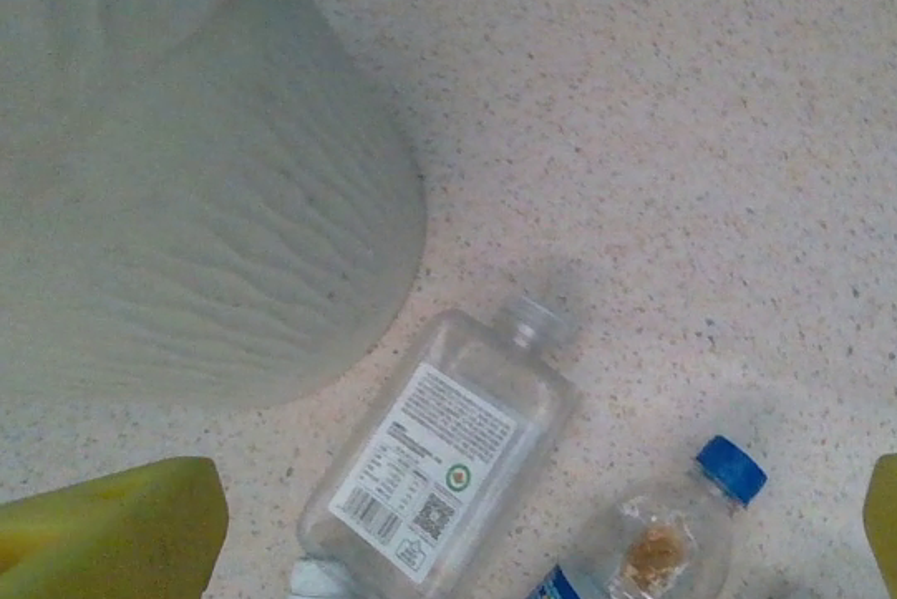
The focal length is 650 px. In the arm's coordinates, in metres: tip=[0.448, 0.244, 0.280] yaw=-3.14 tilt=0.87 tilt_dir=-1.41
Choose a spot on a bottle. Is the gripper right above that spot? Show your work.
Bottle: pixel (642, 573)
Spot straight below the gripper: (635, 508)
Gap right in the picture ≈ 0.002 m
Gap up in the picture ≈ -0.026 m
Picture right, in the arm's axes = (cos(yaw), sin(yaw)) = (cos(-3.14), sin(-3.14)) = (-1.000, -0.002)
Picture up, in the arm's axes = (-sin(yaw), cos(yaw)) = (0.002, -1.000)
Move = gap right * picture right + gap up * picture up = 0.002 * (-1.000, -0.002) + (-0.026) * (0.002, -1.000) = (-0.002, 0.026) m
Goal = tip + move = (0.448, 0.244) + (-0.002, 0.026) = (0.446, 0.270) m
Distance to move = sqrt((-0.002)^2 + 0.026^2) = 0.026 m
Lined up (within 0.02 m)? 0.026 >= 0.02, so no
